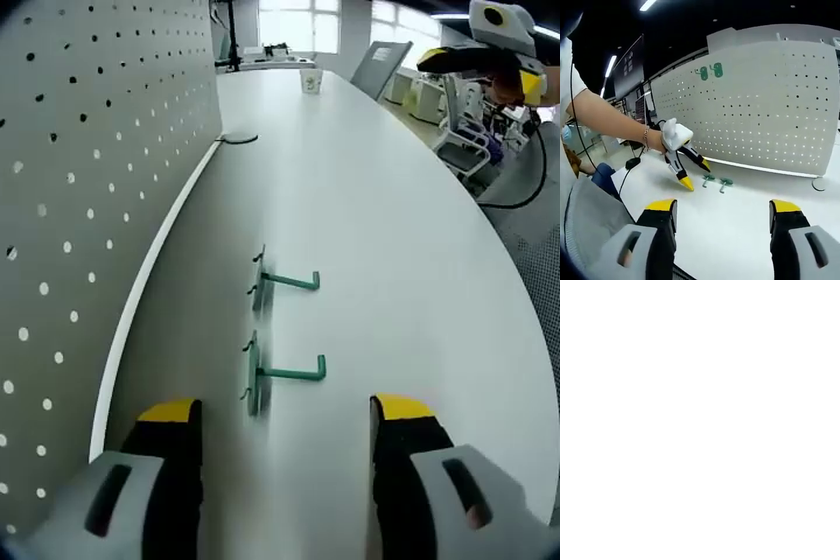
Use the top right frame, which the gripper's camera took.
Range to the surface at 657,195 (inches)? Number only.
13.9
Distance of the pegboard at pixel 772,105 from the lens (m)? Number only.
0.258
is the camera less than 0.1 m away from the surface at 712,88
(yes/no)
No.
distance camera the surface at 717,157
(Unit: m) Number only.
0.455
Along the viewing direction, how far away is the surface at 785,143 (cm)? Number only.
27.0
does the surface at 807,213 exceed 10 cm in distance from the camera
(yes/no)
Yes.
